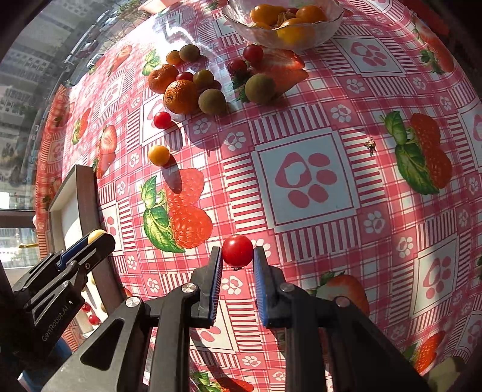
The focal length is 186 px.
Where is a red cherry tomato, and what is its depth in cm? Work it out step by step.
Position in the image: (237, 250)
Edges: (237, 234), (237, 269)
Size in pixels = 269 - 234 = 35 px
True size ≈ 2.3 cm
Depth = focal length · true size / size in pixels = 186 · 2.3 / 35 = 12.2 cm
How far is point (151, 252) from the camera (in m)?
0.181
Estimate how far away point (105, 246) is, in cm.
13.4
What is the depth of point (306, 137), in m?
0.136
